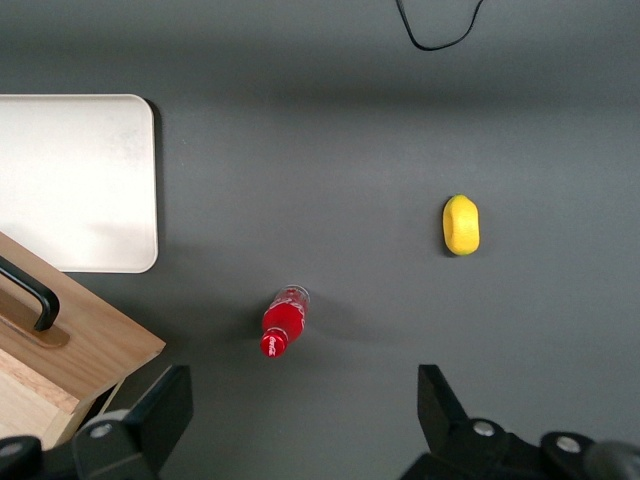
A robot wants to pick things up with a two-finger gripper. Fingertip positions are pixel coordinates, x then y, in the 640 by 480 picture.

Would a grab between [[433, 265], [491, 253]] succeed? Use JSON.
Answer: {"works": false, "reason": "slips"}

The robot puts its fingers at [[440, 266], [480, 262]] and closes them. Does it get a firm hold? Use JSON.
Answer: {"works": false, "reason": "misses"}

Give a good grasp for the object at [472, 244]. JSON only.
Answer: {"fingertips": [[439, 225], [480, 222]]}

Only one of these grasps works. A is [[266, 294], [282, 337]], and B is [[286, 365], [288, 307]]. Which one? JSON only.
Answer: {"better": "B", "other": "finger_hits_object"}

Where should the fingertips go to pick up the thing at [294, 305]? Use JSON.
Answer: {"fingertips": [[246, 324], [309, 346]]}

